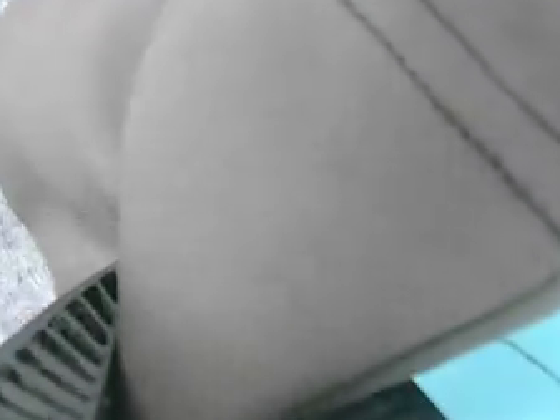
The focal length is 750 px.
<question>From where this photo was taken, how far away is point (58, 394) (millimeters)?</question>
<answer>115 mm</answer>
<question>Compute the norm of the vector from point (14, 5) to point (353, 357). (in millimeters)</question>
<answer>194 mm</answer>
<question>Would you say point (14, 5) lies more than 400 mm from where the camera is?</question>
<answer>Nope</answer>
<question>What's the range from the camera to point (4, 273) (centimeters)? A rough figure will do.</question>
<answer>26 cm</answer>
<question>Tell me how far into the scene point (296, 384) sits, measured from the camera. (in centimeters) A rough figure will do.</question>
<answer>12 cm</answer>
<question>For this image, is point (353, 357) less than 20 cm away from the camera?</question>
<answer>Yep</answer>
